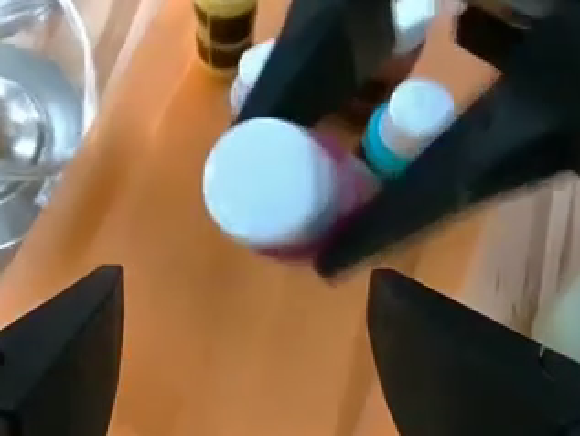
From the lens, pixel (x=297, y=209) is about 12.1cm away.
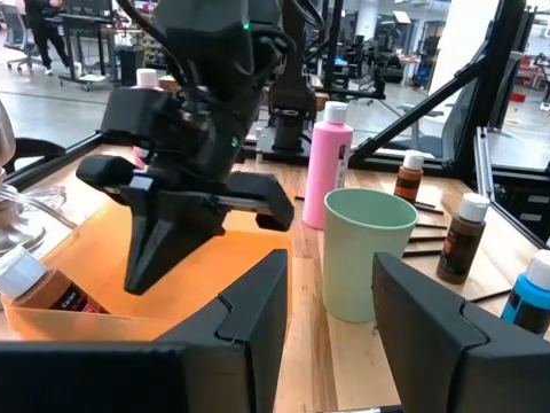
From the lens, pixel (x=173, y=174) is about 26.0cm away.
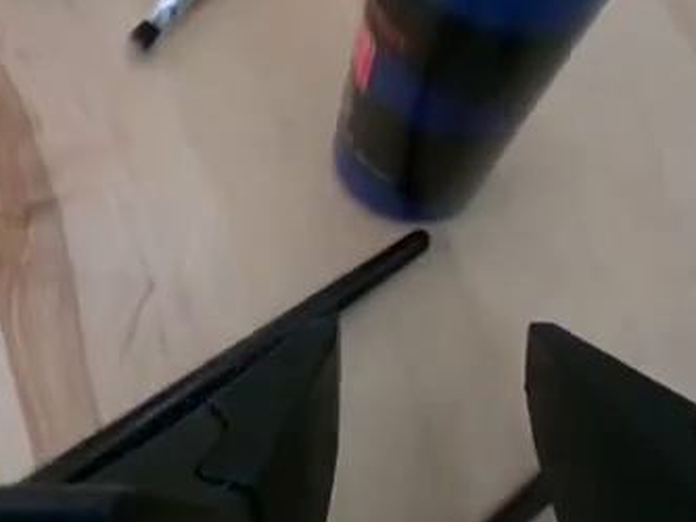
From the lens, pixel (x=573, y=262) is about 15.0cm away.
